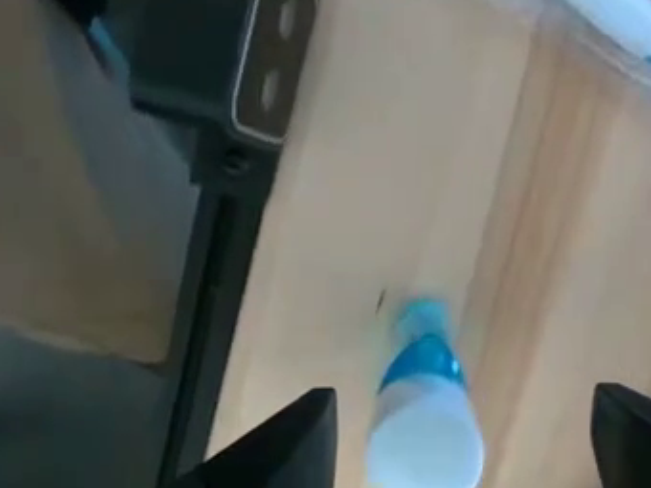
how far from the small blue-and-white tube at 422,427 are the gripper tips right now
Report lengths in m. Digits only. 0.010
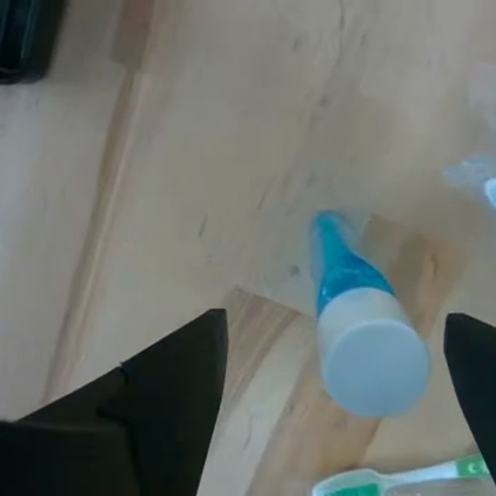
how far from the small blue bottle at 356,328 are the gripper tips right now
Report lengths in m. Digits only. 0.018
